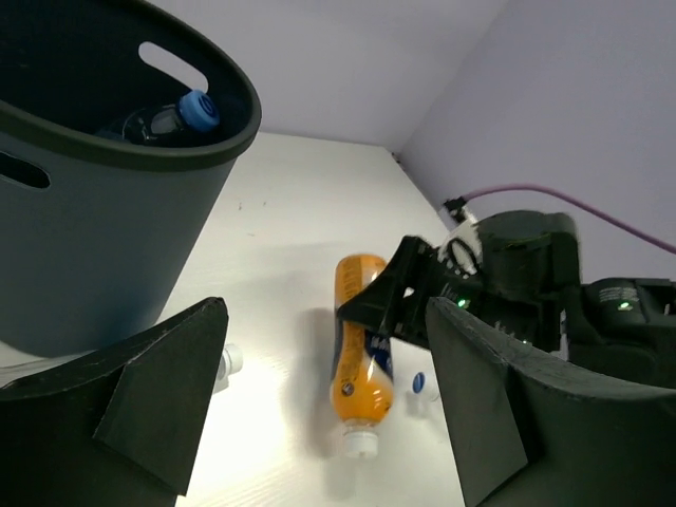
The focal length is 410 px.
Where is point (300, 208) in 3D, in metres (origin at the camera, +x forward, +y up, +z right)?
(0.662, 0.081, -0.065)

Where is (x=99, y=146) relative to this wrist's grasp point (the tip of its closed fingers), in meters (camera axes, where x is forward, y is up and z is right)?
(0.048, 0.071, -0.111)

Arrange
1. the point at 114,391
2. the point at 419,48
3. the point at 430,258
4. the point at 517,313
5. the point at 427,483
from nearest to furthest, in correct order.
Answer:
the point at 114,391 → the point at 517,313 → the point at 430,258 → the point at 427,483 → the point at 419,48

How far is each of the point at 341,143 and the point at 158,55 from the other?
0.408m

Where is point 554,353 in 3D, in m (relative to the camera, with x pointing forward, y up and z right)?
(0.333, -0.076, 0.173)

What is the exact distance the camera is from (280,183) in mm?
678

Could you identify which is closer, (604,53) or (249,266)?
(249,266)

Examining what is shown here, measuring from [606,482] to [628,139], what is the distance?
0.776 metres

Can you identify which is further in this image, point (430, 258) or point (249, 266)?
point (249, 266)

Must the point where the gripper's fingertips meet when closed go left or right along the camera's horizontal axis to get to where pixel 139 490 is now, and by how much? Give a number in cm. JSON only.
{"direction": "left", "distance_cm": 3.7}

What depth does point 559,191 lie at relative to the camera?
74.7 centimetres

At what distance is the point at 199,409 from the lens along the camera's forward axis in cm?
12.2

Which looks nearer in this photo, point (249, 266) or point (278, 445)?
point (278, 445)

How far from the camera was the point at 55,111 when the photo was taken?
0.330 meters

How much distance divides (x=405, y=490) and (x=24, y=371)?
36.8 centimetres

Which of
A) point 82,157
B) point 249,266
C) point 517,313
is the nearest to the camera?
point 82,157

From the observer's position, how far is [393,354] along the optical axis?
1.797 feet

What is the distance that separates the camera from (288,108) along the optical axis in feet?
2.489

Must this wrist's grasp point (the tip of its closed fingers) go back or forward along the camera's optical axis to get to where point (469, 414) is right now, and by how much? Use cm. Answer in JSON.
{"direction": "back", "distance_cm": 4.9}

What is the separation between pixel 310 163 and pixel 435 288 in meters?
0.462

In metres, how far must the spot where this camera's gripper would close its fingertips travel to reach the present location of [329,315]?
0.393

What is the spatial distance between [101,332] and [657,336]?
0.416 metres

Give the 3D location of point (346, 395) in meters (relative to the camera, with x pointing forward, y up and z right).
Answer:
(0.388, -0.128, 0.006)

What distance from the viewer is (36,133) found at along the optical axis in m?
0.186

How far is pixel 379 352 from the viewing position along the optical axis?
1.357 feet

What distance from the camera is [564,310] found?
31.2cm

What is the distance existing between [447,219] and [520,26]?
0.389 m
